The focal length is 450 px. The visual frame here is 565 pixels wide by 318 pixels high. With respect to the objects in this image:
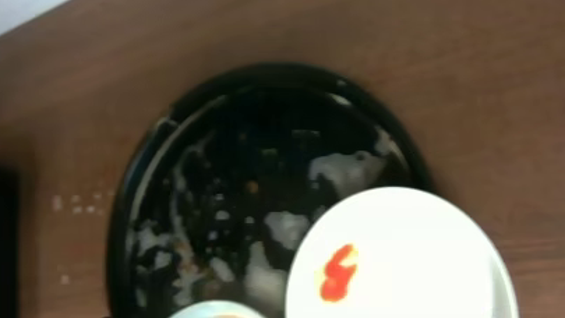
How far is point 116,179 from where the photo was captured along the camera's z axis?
548 mm

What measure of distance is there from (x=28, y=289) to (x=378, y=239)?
480 millimetres

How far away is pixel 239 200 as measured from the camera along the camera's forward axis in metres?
0.452

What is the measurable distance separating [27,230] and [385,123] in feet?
1.662

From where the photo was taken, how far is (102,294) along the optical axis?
1.719ft

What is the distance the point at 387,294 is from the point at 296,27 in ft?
0.896

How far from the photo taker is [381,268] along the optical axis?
361 mm

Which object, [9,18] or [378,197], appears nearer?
[378,197]

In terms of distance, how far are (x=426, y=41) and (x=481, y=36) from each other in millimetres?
46

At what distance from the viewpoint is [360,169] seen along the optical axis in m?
0.394

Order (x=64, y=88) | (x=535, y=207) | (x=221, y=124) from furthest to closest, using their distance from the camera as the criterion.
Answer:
(x=64, y=88) > (x=221, y=124) > (x=535, y=207)

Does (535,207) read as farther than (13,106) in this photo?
No

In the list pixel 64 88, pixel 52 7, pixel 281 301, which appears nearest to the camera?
pixel 281 301

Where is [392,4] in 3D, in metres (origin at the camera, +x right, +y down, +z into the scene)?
(0.101, -0.140, 0.414)

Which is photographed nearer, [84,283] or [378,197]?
[378,197]

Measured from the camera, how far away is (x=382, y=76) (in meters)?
0.406

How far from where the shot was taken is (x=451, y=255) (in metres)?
0.330

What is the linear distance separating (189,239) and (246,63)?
0.638 feet

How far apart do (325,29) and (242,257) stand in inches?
9.27

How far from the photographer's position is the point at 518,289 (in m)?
0.320

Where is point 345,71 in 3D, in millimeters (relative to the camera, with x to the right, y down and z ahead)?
(59, -81, 425)

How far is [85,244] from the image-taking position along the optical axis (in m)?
0.555

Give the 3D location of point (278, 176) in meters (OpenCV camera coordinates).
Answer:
(-0.003, 0.017, 0.435)
